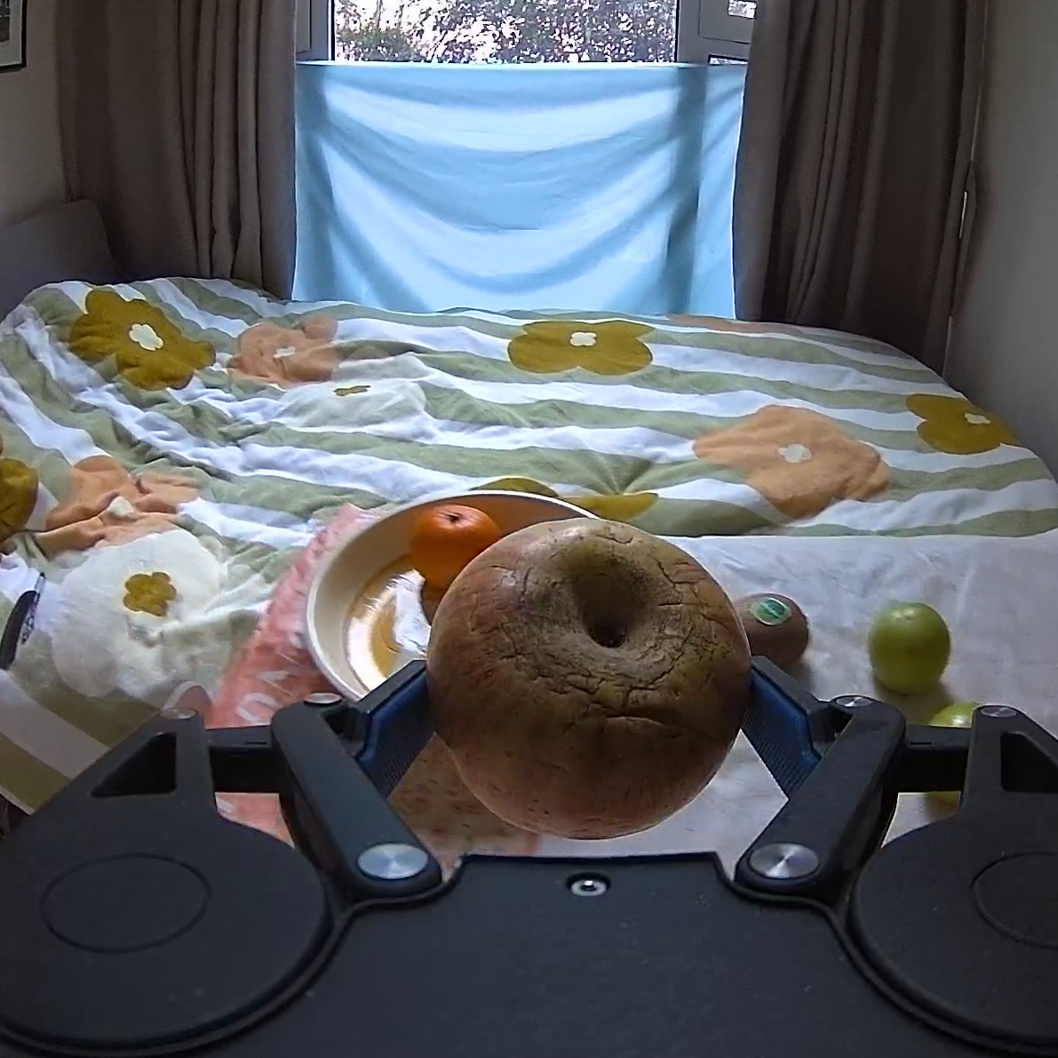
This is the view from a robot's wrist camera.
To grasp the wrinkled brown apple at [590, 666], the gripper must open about 61 millimetres.
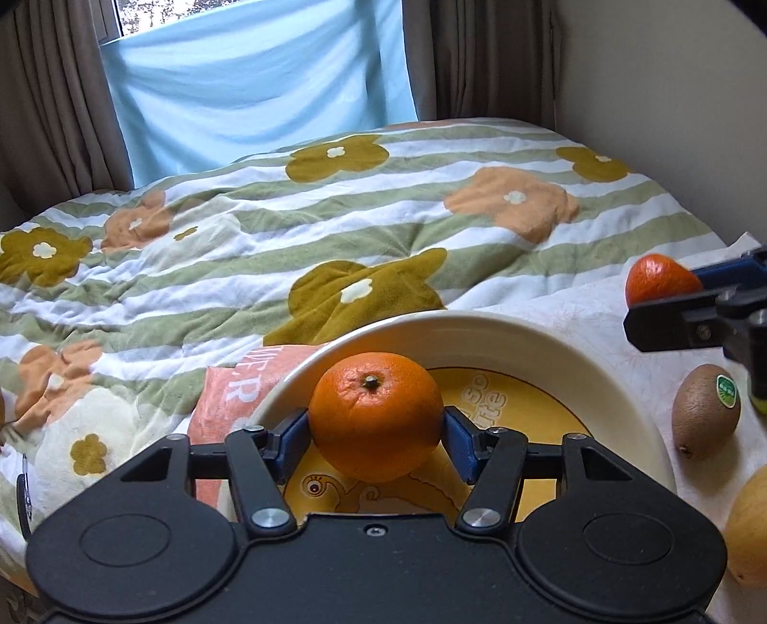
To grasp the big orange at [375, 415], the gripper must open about 52 millimetres.
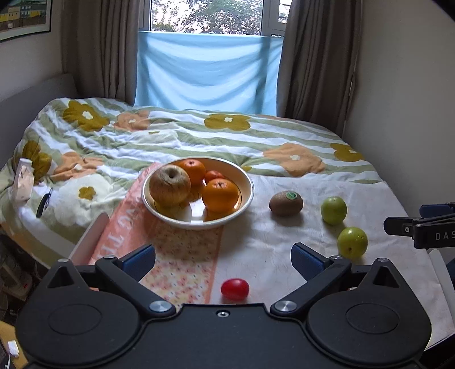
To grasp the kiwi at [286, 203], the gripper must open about 45 millimetres.
